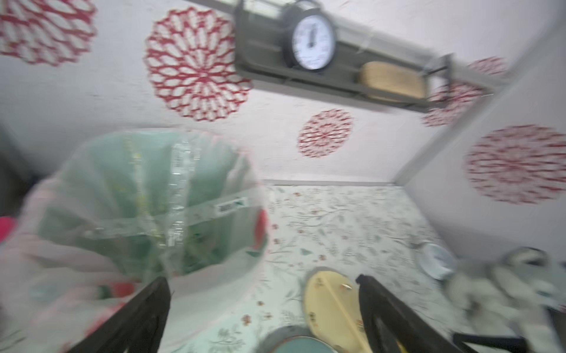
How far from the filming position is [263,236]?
233mm

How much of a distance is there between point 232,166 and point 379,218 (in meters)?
0.568

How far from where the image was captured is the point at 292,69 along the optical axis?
310 millimetres

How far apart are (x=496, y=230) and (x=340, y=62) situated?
0.690m

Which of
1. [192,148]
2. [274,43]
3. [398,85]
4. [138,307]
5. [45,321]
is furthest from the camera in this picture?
[398,85]

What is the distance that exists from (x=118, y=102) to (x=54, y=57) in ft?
0.332

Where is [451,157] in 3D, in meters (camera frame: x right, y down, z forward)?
(0.644, -0.055, 0.697)

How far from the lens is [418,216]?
0.715 metres

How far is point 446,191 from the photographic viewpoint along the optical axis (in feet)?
2.340

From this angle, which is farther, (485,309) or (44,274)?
(485,309)

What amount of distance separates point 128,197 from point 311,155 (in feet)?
1.598

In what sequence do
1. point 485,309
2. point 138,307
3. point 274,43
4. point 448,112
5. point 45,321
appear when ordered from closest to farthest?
point 138,307, point 45,321, point 274,43, point 485,309, point 448,112

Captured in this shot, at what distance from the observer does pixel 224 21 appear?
345 mm

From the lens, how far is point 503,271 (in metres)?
0.470

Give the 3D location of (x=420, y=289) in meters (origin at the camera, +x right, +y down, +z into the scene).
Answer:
(0.402, 0.286, 0.526)

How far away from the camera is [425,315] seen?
0.482 metres

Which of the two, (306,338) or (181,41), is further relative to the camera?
(306,338)

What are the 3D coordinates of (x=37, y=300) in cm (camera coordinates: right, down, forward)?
(-15.7, 8.0, 13.3)

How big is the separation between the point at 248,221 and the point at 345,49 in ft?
1.149

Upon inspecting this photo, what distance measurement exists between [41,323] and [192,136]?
0.697 ft

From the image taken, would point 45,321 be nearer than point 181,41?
Yes

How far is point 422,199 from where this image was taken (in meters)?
0.788

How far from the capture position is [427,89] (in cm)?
40.8
